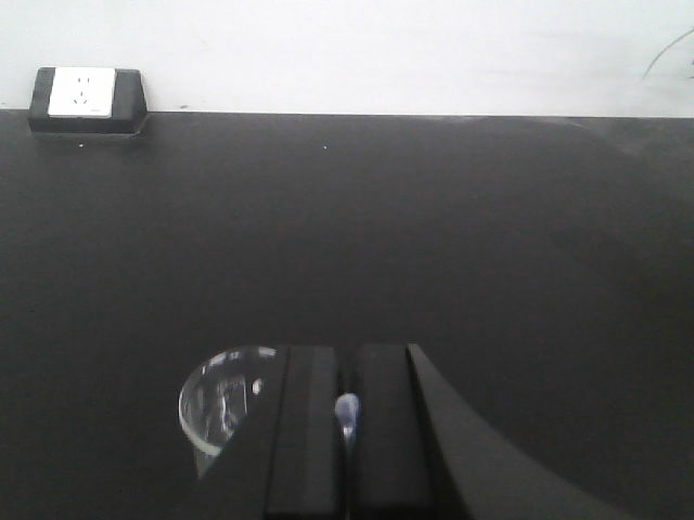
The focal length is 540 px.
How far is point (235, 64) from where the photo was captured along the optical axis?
829mm

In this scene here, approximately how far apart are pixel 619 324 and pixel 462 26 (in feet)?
1.731

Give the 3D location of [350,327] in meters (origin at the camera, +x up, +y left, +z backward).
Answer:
(-0.075, -0.004, -0.473)

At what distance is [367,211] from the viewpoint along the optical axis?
639 mm

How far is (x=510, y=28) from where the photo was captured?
2.727 ft

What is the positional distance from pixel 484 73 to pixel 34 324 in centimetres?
72.4

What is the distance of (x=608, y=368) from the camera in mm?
448

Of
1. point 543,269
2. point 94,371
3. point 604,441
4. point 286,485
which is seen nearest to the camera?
point 286,485

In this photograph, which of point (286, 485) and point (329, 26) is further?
point (329, 26)

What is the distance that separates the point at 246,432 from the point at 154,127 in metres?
0.804

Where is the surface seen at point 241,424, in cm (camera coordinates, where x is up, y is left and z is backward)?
(-3.0, 1.7, -8.9)

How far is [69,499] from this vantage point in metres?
0.334

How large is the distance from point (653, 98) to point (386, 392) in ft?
3.307

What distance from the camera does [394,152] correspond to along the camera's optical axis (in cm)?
78.0

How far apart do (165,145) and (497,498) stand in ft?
2.525

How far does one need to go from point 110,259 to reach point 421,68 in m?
0.561

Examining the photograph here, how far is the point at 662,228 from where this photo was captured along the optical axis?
2.098ft

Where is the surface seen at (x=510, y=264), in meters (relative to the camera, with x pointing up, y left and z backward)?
(-0.023, -0.172, -0.565)

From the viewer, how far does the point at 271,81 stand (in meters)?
0.849

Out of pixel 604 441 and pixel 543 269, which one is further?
pixel 543 269

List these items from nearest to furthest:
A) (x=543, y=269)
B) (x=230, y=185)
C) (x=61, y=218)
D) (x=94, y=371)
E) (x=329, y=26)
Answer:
(x=94, y=371) → (x=543, y=269) → (x=61, y=218) → (x=230, y=185) → (x=329, y=26)

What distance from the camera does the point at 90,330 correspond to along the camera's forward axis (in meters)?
0.454

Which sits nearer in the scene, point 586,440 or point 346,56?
point 586,440
